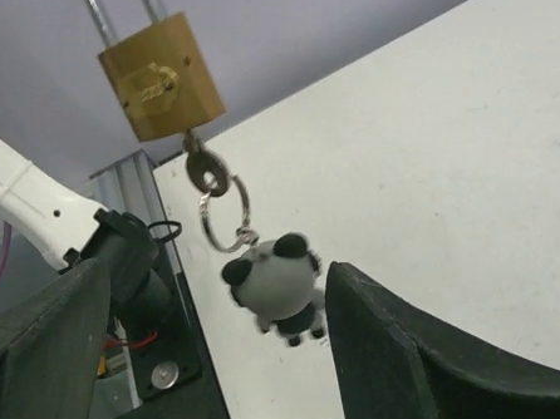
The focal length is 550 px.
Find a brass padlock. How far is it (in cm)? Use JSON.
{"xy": [155, 68], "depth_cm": 12.7}
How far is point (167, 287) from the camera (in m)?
0.600
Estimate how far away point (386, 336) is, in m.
0.095
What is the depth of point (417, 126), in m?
0.643
